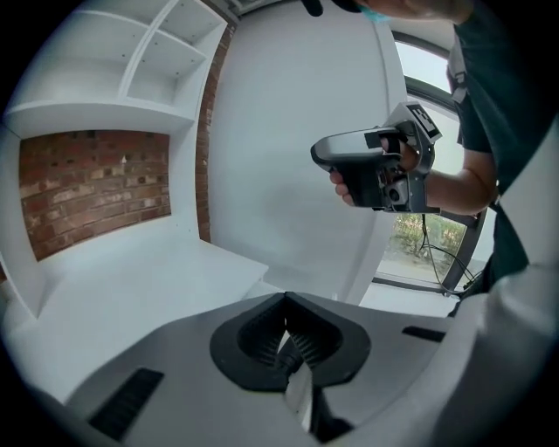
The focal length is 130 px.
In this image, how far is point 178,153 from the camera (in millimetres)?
459

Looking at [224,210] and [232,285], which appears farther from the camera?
[224,210]

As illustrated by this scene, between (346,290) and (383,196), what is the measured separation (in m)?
0.70

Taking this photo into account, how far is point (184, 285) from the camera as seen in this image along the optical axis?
0.30 metres

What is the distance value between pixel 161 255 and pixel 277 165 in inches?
25.79

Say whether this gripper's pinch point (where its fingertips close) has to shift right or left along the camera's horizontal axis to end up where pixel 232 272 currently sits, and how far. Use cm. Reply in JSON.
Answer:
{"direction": "left", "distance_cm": 15.9}

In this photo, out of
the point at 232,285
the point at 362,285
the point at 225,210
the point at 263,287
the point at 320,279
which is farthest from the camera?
the point at 225,210

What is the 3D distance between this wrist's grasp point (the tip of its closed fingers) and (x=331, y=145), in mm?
149

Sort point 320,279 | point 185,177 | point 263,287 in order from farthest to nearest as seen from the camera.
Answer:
point 320,279, point 185,177, point 263,287

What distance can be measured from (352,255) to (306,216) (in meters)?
0.31

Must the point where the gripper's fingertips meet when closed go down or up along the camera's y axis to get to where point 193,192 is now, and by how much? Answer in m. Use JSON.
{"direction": "up", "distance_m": 0.189}

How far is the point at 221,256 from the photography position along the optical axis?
45.1 centimetres

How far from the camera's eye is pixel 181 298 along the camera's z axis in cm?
25.7

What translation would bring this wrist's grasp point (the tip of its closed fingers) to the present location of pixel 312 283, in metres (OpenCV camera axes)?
(0.177, 0.299, 0.640)

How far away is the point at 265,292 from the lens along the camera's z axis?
1.292 feet

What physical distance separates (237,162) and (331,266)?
80.8 cm

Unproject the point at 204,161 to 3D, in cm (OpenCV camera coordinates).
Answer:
(-52.8, -43.6, 77.9)

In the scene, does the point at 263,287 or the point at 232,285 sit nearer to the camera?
the point at 232,285

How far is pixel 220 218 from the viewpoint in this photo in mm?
888

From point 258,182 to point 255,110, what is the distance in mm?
427

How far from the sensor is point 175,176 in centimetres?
50.1

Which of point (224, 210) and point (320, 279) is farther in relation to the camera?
point (224, 210)

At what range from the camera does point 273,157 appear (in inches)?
25.14

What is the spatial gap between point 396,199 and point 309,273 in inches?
26.94

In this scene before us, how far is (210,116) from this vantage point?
68.8cm

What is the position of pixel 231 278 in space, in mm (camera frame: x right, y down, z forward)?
(-148, 157, 355)

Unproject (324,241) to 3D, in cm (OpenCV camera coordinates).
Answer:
(22.0, 8.3, 65.6)
